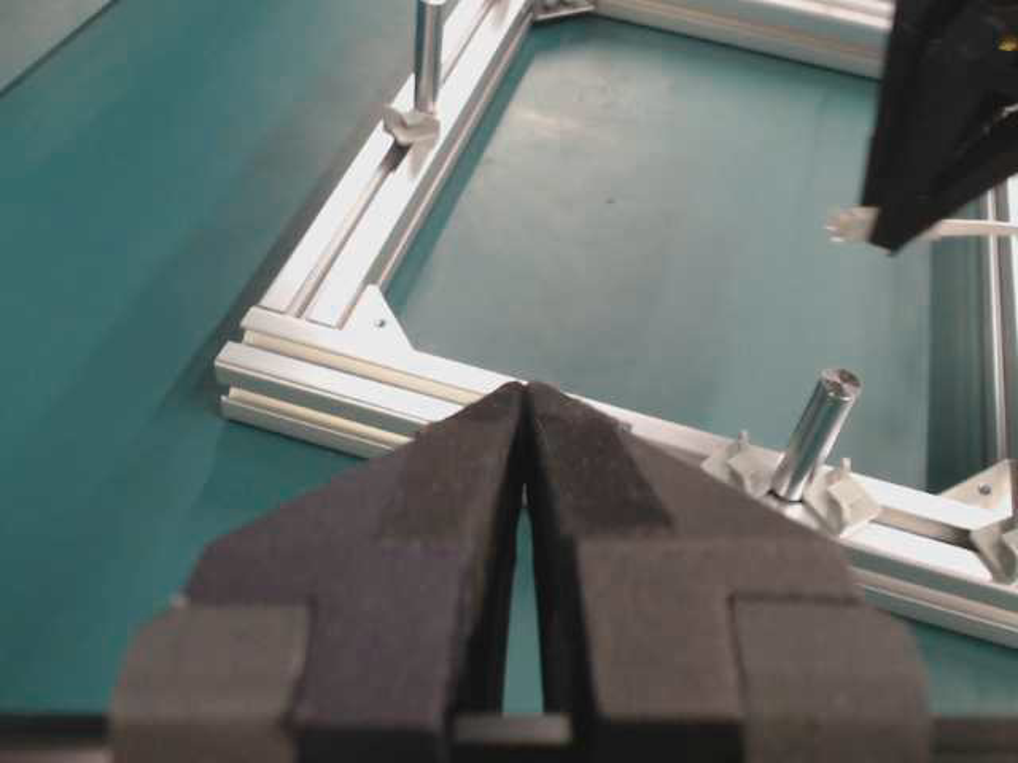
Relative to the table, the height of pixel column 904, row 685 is 23.8 cm.
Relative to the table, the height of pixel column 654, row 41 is 0.0 cm.
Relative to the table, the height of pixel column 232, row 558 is 22.9 cm.
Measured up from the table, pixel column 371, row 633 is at 23.4 cm.
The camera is 29.0 cm above the table.
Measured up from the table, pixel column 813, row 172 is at 0.0 cm.
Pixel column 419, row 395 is 2.2 cm above the table.
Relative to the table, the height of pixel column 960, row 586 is 2.0 cm.
